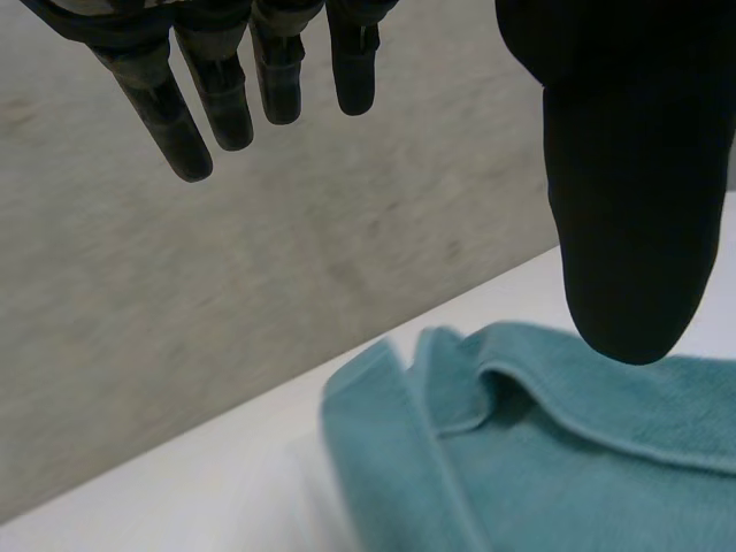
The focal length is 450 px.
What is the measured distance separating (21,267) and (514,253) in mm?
677

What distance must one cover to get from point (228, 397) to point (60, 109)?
0.39 m

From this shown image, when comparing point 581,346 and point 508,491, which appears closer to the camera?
point 508,491

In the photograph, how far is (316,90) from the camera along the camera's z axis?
607mm

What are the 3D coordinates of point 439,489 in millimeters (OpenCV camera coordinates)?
(44, 132, 282)

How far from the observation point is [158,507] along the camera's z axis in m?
0.45

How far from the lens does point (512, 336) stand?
0.35 meters

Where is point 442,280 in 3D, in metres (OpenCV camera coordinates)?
(0.113, 0.000, 0.700)

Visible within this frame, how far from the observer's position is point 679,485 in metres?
0.24

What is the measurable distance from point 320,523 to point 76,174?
1.493 feet

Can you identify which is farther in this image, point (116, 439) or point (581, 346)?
point (116, 439)

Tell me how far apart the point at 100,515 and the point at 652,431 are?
1.678ft

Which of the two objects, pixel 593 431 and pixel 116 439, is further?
pixel 116 439

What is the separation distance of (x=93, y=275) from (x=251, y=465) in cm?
28.3

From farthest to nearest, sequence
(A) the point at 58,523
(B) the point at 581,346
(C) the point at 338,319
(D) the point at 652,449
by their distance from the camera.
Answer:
(C) the point at 338,319
(A) the point at 58,523
(B) the point at 581,346
(D) the point at 652,449

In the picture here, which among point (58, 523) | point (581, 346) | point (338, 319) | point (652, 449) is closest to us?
point (652, 449)

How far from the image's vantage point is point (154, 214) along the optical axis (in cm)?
54.0

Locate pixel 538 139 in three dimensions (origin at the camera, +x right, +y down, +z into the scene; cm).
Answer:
(28.6, -23.6, 75.7)

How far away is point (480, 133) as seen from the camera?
71.1 centimetres

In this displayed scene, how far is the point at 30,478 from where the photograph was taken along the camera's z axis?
505mm

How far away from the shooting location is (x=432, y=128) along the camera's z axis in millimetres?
679

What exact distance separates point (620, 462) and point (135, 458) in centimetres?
52.7

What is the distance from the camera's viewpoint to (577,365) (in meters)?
0.32
